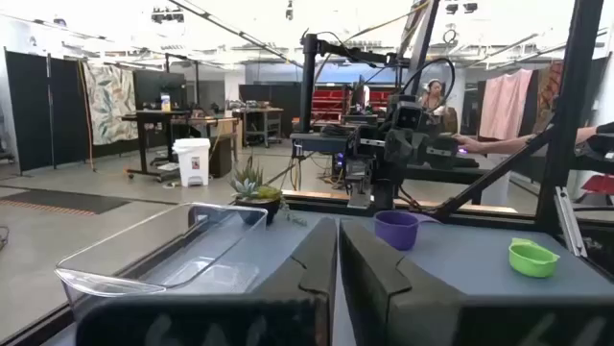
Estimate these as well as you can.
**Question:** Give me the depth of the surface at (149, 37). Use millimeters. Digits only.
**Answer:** 5097

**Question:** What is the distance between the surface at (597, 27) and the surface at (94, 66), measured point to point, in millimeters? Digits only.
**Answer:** 5920

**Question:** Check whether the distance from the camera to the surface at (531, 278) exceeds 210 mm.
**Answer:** Yes

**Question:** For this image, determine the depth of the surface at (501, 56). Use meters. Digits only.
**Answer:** 4.400

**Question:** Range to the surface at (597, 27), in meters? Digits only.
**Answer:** 0.590

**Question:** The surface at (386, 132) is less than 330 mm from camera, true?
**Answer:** No

